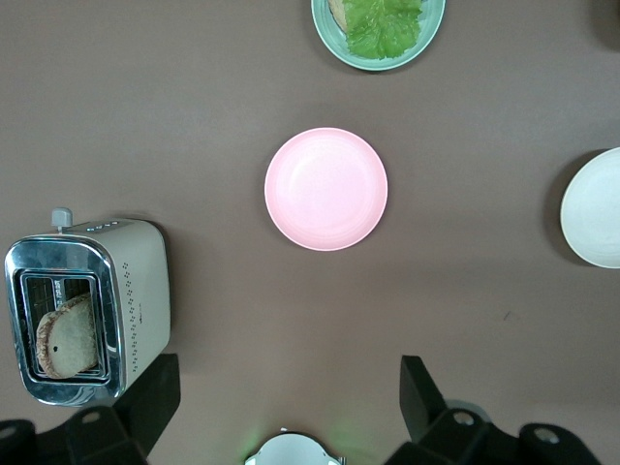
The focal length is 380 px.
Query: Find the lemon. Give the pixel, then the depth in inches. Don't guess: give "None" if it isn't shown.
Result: None
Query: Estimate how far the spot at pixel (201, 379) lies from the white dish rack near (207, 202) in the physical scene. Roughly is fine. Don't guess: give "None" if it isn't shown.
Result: None
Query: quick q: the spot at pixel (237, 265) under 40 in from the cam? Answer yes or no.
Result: Yes
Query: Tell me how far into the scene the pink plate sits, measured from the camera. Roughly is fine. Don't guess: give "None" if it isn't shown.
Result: About 25 in
